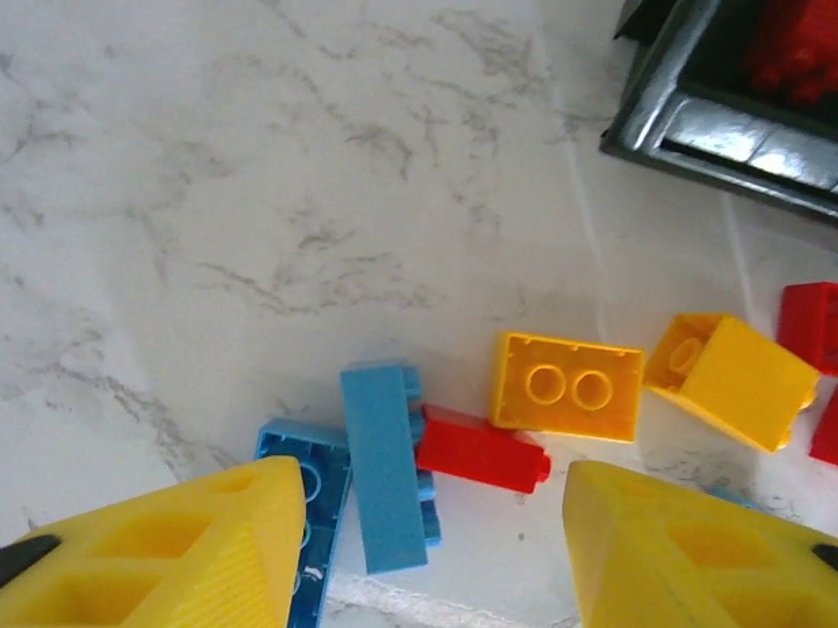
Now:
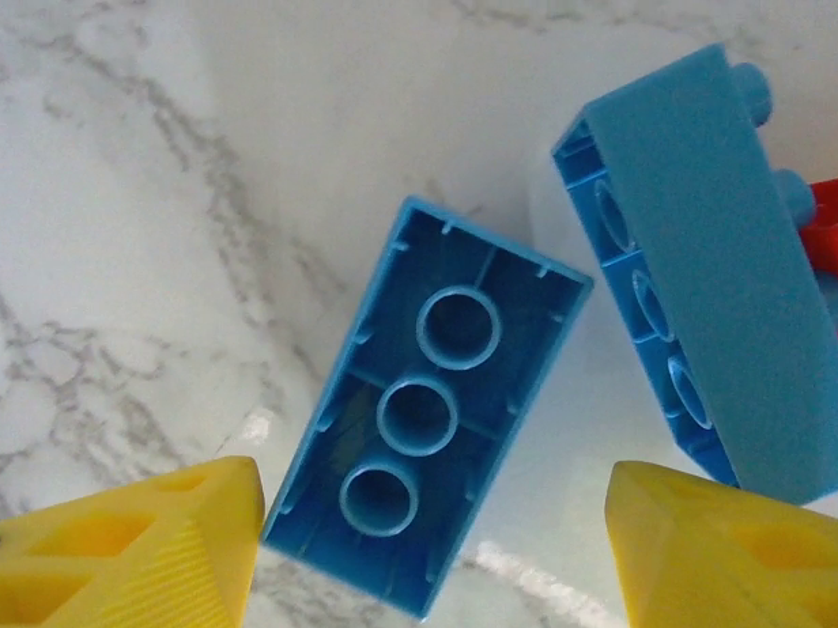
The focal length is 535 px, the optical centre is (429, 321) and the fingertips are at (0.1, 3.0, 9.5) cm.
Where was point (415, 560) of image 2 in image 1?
[302, 606]
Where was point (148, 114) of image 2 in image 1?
[111, 396]
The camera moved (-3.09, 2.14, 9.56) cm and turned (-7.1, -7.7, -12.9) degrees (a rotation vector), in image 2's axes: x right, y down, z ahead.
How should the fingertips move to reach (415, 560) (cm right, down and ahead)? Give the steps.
Same point in image 1: (302, 606)
Lens distortion: small
With the camera's turn undone = (302, 606) rotated by (7.1, 7.7, 12.9) degrees = (332, 495)
Parallax in x = 332 - 415 = -83 px
Pixels from centre = 332 - 429 = -97 px
Depth = (focal length · move right - pixels from centre · move ahead) / parallax = (535 · (-3.09) - (-97) · 9.56) / (-83) = (-1653.15 - (-927.32)) / (-83) = -725.83 / (-83) = 8.7 cm
Right of the camera = (x - centre x) · depth / focal length = (415 - 429) · 8.7 / 535 = -0.2 cm
Down from the camera = (y - centre y) · depth / focal length = (560 - 321) · 8.7 / 535 = 3.9 cm
From the fingertips = (right, down, depth) - fingertips = (-0.2, 3.9, 8.7) - (0.1, 3.0, 9.5) = (-0.3, 0.9, -0.8) cm
Between the fingers? yes
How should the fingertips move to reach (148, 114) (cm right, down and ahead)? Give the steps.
Same point in image 1: (111, 396)
Lens distortion: small
With the camera's turn undone = (111, 396) rotated by (7.1, 7.7, 12.9) degrees = (201, 267)
Parallax in y = 267 - 114 = 153 px
Pixels from centre = 267 - 321 = -54 px
Depth = (focal length · move down - pixels from centre · move ahead) / parallax = (535 · 2.14 - (-54) · 9.56) / 153 = (1144.9 - (-516.24)) / 153 = 1661.14 / 153 = 10.9 cm
Right of the camera = (x - centre x) · depth / focal length = (148 - 429) · 10.9 / 535 = -5.7 cm
Down from the camera = (y - centre y) · depth / focal length = (114 - 321) · 10.9 / 535 = -4.2 cm
From the fingertips = (right, down, depth) - fingertips = (-5.7, -4.2, 10.9) - (0.1, 3.0, 9.5) = (-5.8, -7.2, 1.4) cm
Between the fingers? no
